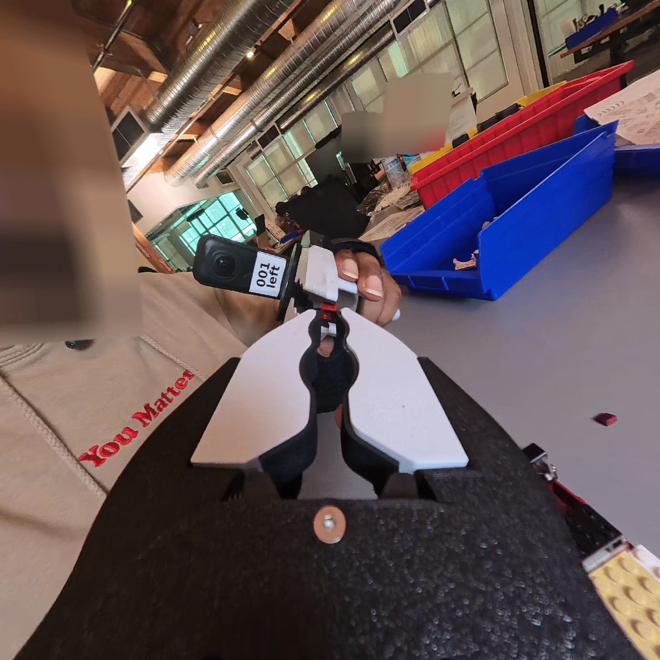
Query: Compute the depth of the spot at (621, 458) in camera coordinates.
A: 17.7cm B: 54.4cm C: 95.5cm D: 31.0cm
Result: A: 17.7cm
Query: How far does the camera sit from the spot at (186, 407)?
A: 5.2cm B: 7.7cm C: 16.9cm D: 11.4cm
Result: B: 7.7cm
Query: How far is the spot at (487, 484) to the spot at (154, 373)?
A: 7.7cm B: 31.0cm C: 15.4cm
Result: B: 31.0cm
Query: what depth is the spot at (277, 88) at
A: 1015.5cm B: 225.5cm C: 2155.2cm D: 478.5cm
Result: D: 478.5cm
